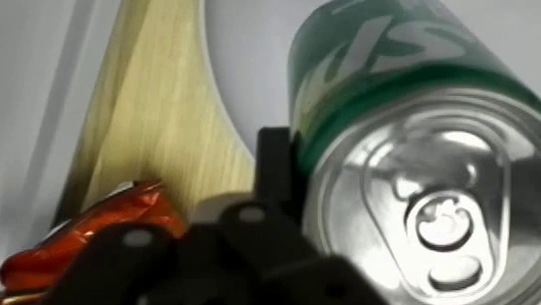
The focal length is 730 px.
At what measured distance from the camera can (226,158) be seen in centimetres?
36.4

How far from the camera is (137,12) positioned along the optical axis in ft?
1.052

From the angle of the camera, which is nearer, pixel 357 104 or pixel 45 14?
pixel 357 104

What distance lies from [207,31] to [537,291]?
0.194 meters

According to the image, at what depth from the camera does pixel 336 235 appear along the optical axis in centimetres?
14.8

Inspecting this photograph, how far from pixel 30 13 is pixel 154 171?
0.099 m

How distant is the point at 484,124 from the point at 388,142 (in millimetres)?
19

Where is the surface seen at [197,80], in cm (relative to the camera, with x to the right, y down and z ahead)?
(-3.4, -3.4, 33.8)

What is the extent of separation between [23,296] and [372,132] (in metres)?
0.239

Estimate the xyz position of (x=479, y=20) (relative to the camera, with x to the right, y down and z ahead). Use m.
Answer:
(0.092, -0.058, 0.314)

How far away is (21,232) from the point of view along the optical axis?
382 mm

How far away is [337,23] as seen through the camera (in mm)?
184

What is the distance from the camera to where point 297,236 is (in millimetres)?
115

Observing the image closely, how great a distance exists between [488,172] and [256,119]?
0.202m

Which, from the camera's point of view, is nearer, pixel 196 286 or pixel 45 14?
pixel 196 286

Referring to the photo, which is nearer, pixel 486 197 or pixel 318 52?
pixel 486 197

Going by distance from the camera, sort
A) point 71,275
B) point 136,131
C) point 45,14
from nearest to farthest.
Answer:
point 71,275 → point 45,14 → point 136,131

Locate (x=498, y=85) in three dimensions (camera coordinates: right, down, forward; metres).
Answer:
(0.044, -0.013, 0.138)

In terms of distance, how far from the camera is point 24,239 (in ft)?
1.224

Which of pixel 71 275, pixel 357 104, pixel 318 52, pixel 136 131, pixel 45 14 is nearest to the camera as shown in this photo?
pixel 71 275

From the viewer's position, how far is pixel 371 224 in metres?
0.147

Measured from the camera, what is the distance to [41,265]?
1.108 ft

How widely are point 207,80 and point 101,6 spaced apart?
6.3 cm
